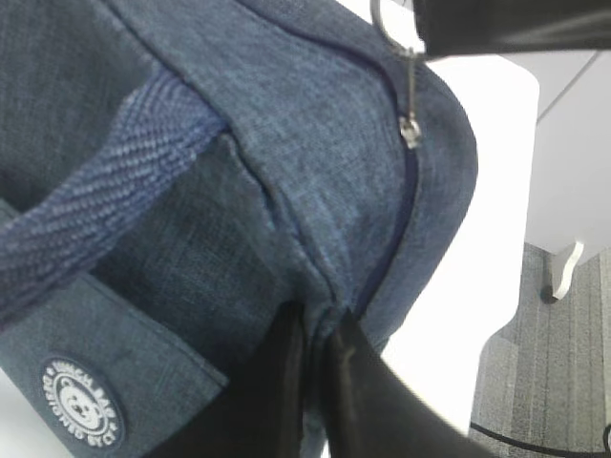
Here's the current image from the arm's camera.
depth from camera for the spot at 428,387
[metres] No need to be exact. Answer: Roughly 0.29 metres from the viewpoint.
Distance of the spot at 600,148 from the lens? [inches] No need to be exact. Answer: Estimated at 41 inches.
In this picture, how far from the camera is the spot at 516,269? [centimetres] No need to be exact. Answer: I'd say 38 centimetres.
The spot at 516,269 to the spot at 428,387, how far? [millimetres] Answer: About 143 millimetres.
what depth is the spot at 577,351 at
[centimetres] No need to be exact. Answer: 125 centimetres.
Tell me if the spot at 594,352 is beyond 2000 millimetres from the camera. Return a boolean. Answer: False
